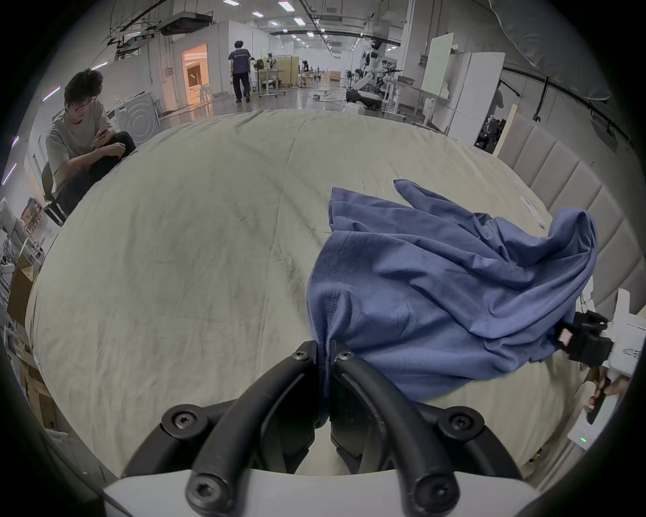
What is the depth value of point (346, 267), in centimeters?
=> 18.0 centimeters
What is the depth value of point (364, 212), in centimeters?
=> 24.2 centimeters
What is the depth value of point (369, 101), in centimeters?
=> 271.4 centimeters
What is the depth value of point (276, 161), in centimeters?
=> 34.5 centimeters
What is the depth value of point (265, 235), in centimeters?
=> 22.9 centimeters
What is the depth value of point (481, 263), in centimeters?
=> 17.7 centimeters
